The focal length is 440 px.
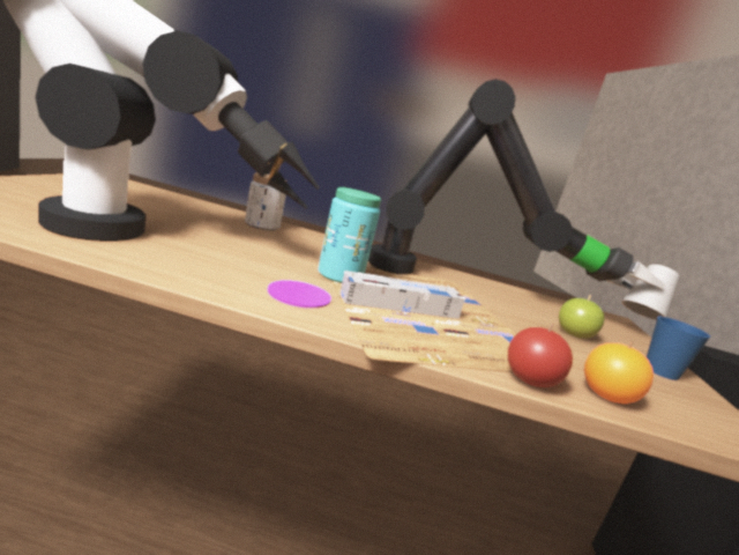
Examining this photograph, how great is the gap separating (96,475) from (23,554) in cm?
26.1

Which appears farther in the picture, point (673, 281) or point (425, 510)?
point (425, 510)

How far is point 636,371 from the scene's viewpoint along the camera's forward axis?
1.709 feet

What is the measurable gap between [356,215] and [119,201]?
1.203 feet

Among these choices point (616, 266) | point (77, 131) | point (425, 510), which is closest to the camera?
point (77, 131)

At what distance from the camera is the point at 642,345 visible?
2.703ft

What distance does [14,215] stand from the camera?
26.30 inches

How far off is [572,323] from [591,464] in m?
1.568

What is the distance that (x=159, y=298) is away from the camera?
557 mm

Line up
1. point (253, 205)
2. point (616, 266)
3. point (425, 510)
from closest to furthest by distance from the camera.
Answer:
point (616, 266) → point (253, 205) → point (425, 510)

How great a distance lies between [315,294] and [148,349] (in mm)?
1626

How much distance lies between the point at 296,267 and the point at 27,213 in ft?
1.394

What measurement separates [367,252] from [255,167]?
224mm

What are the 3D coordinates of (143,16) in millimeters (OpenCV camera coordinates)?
(-320, -370, 625)

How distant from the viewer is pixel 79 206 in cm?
65.0

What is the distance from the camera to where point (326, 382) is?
2069 mm

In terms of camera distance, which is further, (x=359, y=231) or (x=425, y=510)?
(x=425, y=510)

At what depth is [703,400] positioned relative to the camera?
2.083ft

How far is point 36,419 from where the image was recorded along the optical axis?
1.435m

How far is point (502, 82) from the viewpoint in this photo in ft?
2.492

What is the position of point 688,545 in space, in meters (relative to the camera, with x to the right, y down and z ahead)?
(0.970, 0.812, 1.339)

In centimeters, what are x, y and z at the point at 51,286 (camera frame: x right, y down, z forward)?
(-166.4, 4.5, 230.3)

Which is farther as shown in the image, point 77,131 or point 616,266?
point 616,266
